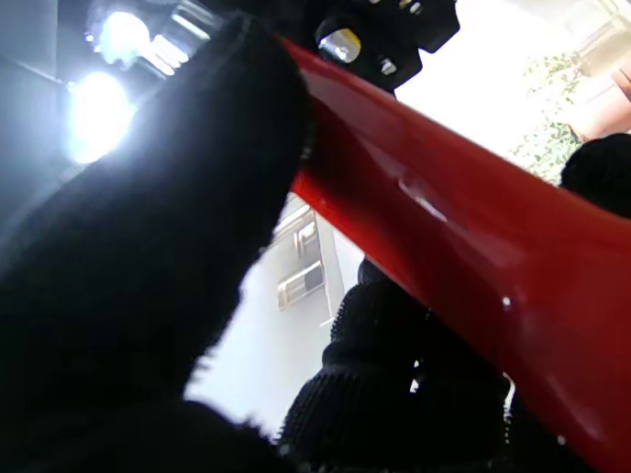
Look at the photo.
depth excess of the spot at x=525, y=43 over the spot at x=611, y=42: 11.1 centimetres
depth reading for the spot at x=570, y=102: 67.7 centimetres
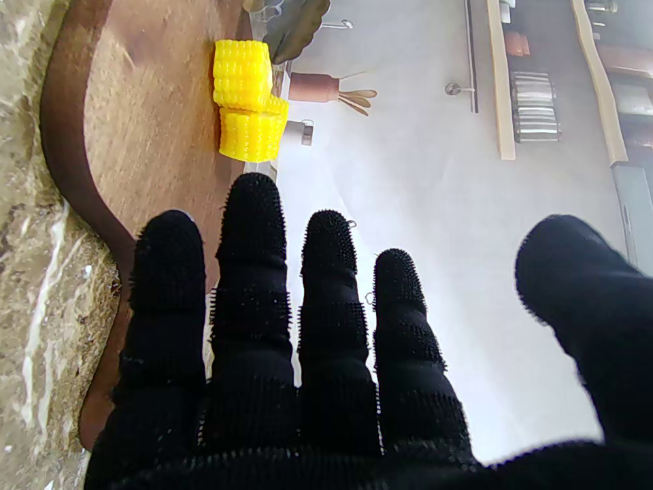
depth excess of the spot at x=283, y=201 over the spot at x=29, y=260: 55.4 centimetres
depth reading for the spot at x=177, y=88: 20.5 centimetres
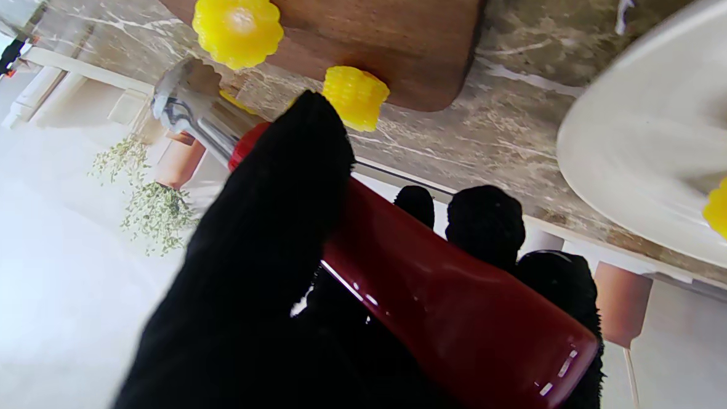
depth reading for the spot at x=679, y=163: 19.6 centimetres
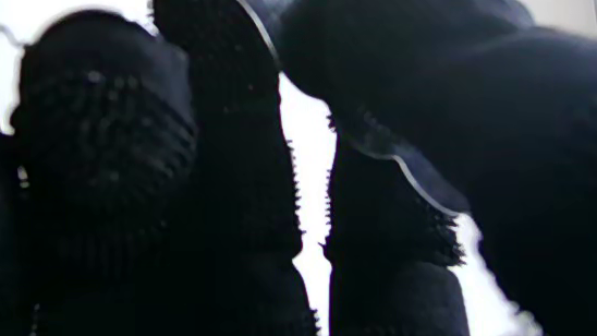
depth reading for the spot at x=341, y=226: 11.5 centimetres
